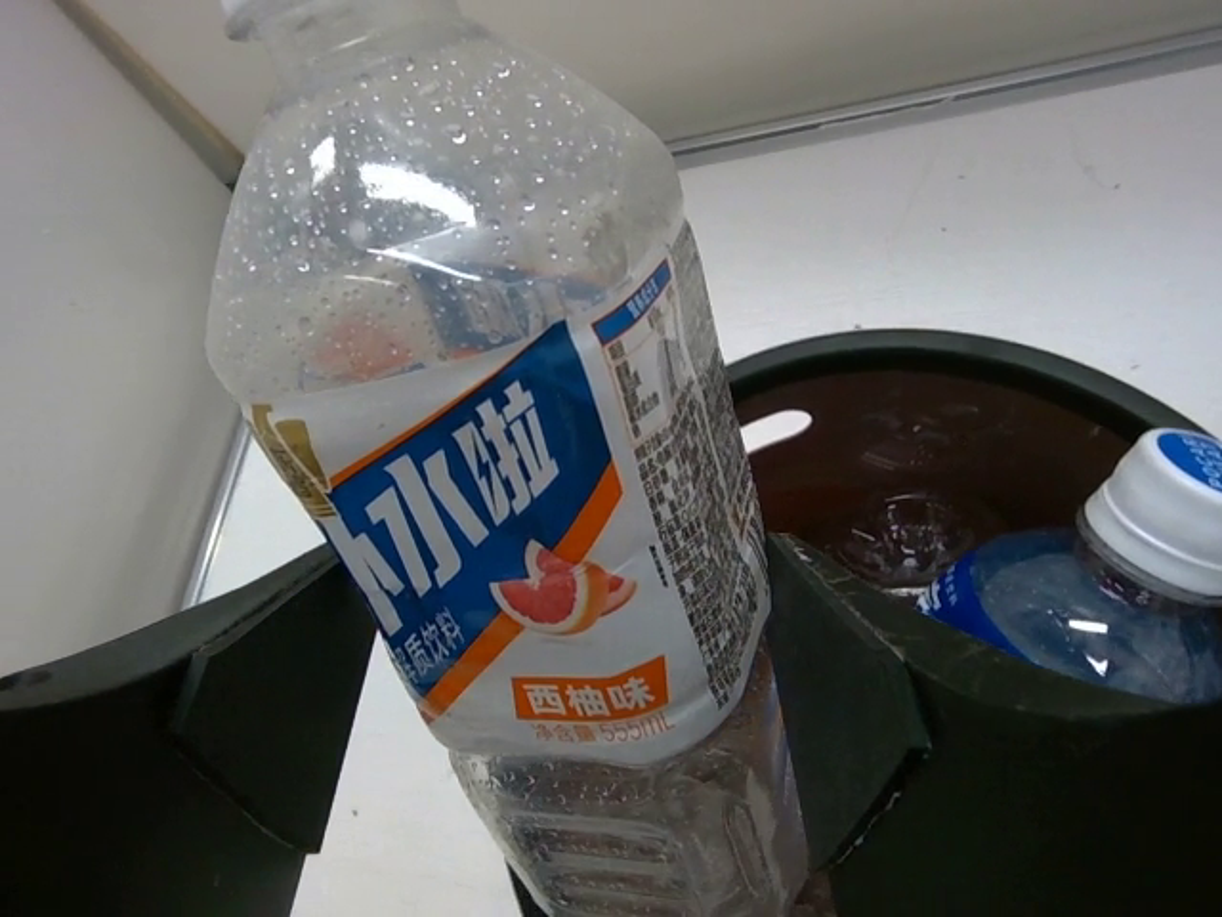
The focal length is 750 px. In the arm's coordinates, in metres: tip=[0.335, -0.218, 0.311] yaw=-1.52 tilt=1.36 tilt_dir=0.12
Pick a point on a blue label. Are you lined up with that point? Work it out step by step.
Blue label: at (487, 440)
Going straight down, the gripper lands at: (569, 550)
Gap right in the image: about 0.009 m (measured in the arm's xy plane; from this camera angle, the point appears left of the landing spot)
Gap up in the image: about -0.004 m
Image right, in the arm's axes = (cos(yaw), sin(yaw)) = (cos(-1.52), sin(-1.52)) = (0.051, -0.999)
Image up, in the arm's axes = (-sin(yaw), cos(yaw)) = (0.999, 0.051)
Move = gap right * image right + gap up * image up = 0.009 * (0.051, -0.999) + (-0.004) * (0.999, 0.051) = (-0.004, -0.009) m
New position = tip + move = (0.335, -0.218) + (-0.004, -0.009) = (0.331, -0.227) m
Length of the move = sqrt((-0.004)^2 + (-0.009)^2) = 0.010 m
Lined up (within 0.02 m)? 0.010 < 0.02, so yes
